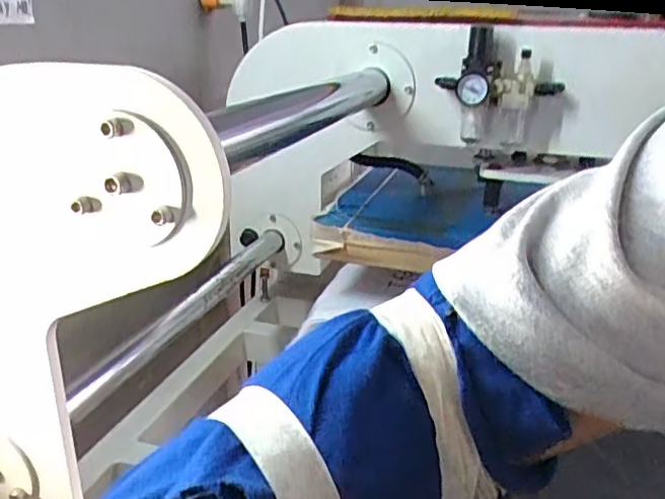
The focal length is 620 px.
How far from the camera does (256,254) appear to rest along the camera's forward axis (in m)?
0.955

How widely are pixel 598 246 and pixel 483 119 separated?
0.635m

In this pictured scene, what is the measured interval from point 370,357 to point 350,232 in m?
0.639

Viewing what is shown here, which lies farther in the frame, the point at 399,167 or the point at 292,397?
the point at 399,167

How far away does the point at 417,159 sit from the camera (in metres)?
1.123

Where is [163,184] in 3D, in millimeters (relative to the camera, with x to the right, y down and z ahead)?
(-96, -37, 350)

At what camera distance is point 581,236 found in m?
0.204

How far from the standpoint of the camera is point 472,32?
2.521ft

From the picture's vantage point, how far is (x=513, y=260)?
20.8 centimetres

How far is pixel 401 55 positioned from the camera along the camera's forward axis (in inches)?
32.32

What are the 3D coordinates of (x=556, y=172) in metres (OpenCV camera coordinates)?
(0.328, -0.112, 0.903)

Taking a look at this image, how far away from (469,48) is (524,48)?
0.218 feet

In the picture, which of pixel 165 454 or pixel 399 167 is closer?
pixel 165 454

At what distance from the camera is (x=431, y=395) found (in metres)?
0.198

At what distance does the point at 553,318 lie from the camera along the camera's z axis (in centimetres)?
19.6

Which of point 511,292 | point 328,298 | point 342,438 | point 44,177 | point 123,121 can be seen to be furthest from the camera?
point 328,298

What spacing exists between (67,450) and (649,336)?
1.439 ft

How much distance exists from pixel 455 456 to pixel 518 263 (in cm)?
6.6

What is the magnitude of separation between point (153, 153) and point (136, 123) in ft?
0.061

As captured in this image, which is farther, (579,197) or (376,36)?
(376,36)

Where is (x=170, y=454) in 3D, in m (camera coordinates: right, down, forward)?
(-0.051, 0.065, 0.194)

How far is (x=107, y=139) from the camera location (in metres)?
0.347

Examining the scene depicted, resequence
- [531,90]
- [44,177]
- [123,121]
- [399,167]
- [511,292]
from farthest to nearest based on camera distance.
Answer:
[399,167]
[531,90]
[44,177]
[123,121]
[511,292]
